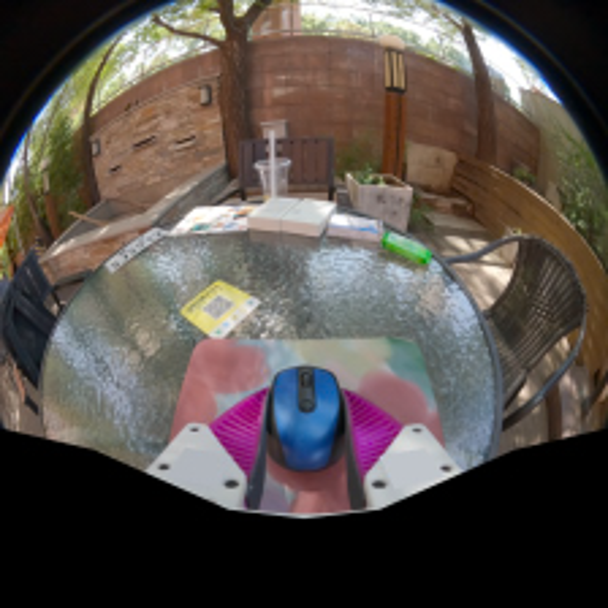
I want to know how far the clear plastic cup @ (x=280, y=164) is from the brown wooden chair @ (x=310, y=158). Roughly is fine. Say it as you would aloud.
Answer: twenty-six inches
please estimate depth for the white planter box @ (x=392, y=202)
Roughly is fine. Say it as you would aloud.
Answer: fifty-eight inches
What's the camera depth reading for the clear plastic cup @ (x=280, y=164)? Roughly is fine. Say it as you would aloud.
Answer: nineteen inches
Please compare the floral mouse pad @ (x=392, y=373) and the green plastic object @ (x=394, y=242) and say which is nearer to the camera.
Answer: the floral mouse pad
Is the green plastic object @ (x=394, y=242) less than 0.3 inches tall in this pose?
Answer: no
